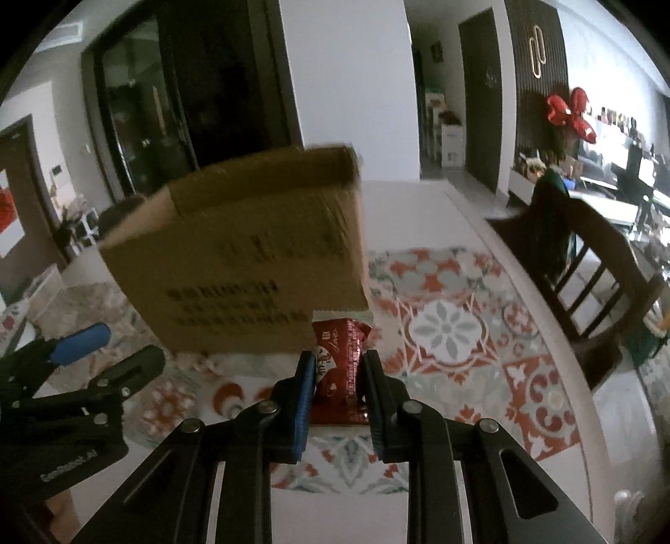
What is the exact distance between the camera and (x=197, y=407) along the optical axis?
0.200 m

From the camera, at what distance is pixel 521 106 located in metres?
1.384

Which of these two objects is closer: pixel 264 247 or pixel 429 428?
pixel 429 428

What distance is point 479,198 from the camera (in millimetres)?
2185

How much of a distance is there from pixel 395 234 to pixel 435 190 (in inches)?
8.49

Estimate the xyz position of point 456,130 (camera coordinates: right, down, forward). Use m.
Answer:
(1.496, -2.003, 2.595)

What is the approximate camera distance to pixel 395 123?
3.557ft

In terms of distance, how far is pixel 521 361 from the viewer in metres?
0.193

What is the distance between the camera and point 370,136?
3.740ft

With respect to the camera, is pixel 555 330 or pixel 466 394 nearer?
pixel 466 394

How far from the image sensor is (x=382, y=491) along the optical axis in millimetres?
137

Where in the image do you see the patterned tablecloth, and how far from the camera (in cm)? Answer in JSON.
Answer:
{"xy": [457, 331], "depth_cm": 23.4}

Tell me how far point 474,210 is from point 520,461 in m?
0.464

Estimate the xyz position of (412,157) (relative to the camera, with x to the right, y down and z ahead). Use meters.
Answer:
(0.389, -0.688, 1.205)

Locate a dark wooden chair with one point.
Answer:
[623, 263]

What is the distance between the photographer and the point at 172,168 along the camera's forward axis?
1341 millimetres

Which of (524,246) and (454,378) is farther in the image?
(524,246)

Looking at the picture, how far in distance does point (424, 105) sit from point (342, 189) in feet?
12.728

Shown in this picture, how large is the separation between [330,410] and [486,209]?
245.6 cm
